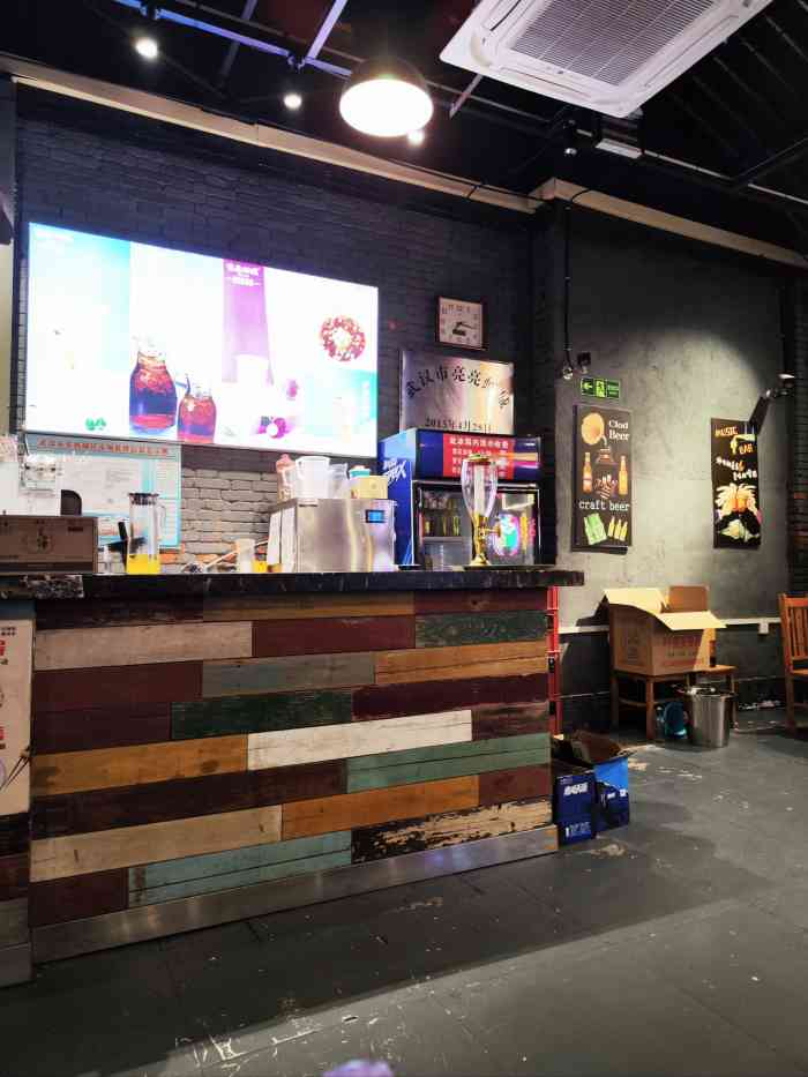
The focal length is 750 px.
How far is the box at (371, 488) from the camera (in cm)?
449.4
